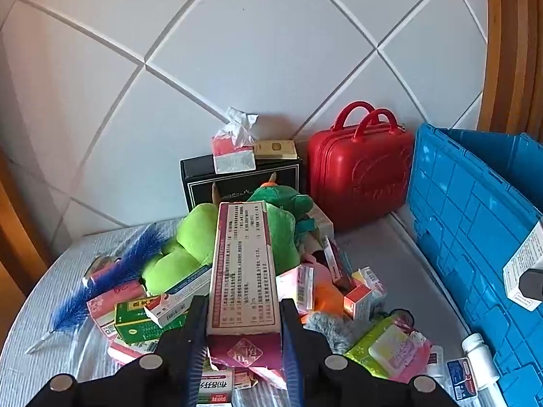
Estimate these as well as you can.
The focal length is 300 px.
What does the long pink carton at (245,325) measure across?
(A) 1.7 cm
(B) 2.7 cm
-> B
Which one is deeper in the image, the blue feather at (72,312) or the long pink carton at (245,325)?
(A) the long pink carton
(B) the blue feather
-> B
